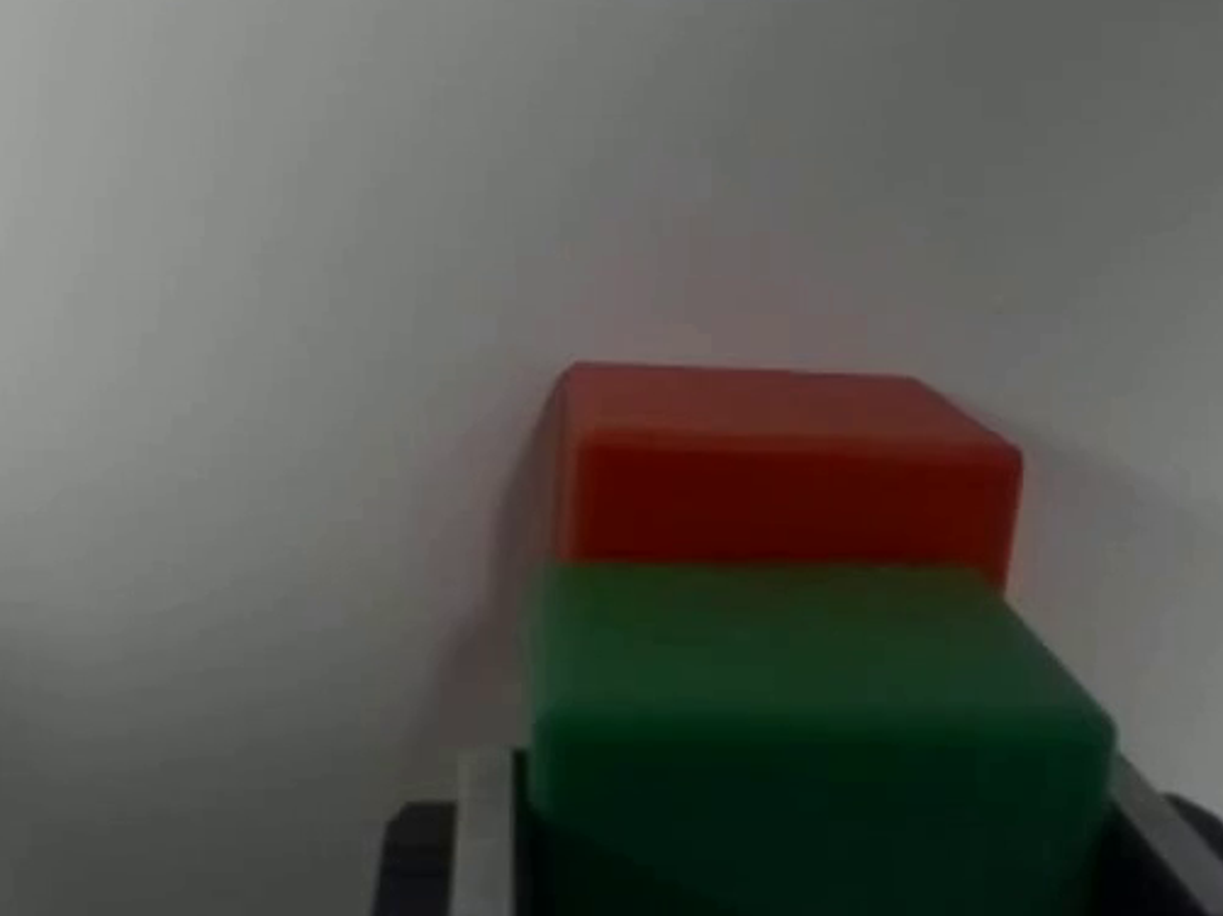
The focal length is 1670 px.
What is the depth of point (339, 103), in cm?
22.0
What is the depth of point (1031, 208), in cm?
22.2
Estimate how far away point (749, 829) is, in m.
0.15
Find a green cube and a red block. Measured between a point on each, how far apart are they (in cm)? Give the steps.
Green cube: pixel (819, 739), depth ≈ 14.4 cm
Red block: pixel (732, 466), depth ≈ 18.8 cm
Difference across the image ≈ 2.8 cm
Depth difference = 18.8 − 14.4 = 4.4 cm
Straight-line distance = √(difference across the image² + depth difference²) = √(2.8² + 4.4²) = 5.2 cm
